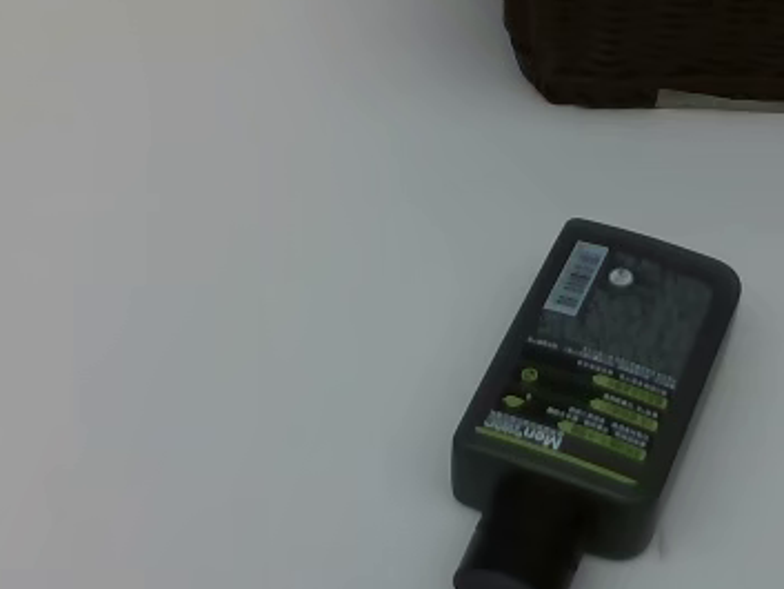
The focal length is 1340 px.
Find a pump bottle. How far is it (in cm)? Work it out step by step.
Location: (600, 392)
Opposite edges: (476, 393), (677, 467)
Size in pixels = √((677 − 476)² + (467 − 393)²) = 214 px
Real size ≈ 6.5 cm
Distance from the camera = focal length × real size / size in pixels = 1340 × 6.5 / 214 = 40.7 cm
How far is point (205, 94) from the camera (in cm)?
53.4
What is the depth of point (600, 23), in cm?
49.3
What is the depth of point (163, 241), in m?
0.49
